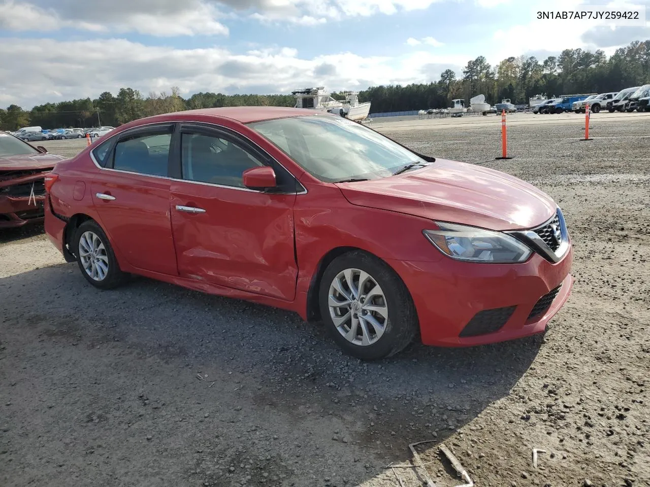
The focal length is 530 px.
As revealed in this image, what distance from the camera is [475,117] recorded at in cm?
6762

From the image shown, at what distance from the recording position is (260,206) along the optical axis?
148 inches

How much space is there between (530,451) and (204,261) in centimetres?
271

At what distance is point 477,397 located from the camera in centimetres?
303

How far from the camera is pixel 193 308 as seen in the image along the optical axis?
4.69 m

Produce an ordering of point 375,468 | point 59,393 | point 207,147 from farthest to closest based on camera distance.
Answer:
point 207,147 > point 59,393 > point 375,468

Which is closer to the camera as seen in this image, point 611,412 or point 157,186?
point 611,412

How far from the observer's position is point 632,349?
11.1ft

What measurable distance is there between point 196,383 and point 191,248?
1.27 metres

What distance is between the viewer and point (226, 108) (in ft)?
15.6

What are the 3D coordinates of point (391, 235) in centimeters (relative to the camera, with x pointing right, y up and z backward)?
(40, 5, -315)

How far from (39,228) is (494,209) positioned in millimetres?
8083

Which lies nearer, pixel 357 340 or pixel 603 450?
pixel 603 450

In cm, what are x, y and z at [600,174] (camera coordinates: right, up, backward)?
(534, 133, -1021)

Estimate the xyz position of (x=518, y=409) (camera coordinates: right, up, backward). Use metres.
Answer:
(1.05, -0.90, -2.87)

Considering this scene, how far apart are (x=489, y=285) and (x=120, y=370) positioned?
8.23 feet

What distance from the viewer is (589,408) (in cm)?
282

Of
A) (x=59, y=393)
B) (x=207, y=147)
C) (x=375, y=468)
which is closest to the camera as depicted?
(x=375, y=468)

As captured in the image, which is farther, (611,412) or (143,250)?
(143,250)

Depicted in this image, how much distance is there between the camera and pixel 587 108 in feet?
59.5

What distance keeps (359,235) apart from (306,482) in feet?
4.77

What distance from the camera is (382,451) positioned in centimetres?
260

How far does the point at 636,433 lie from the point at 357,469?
1380 millimetres
